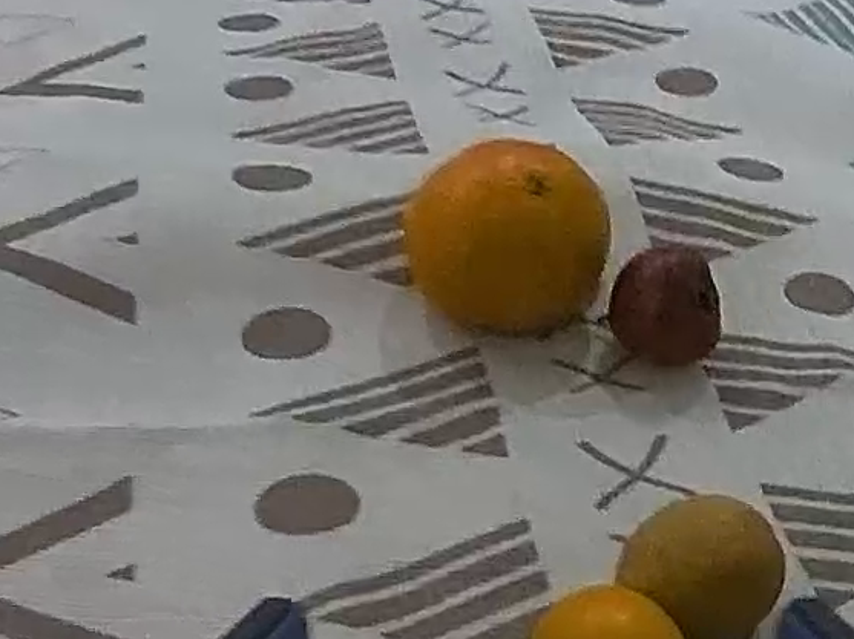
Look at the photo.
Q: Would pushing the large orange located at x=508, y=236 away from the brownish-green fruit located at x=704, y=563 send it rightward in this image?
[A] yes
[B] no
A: B
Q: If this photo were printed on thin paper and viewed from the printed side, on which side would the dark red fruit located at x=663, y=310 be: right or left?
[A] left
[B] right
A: B
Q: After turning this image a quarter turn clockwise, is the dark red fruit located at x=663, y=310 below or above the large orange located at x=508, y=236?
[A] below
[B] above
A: A
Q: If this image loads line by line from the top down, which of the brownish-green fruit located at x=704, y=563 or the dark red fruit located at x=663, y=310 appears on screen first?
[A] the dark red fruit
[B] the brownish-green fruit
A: A
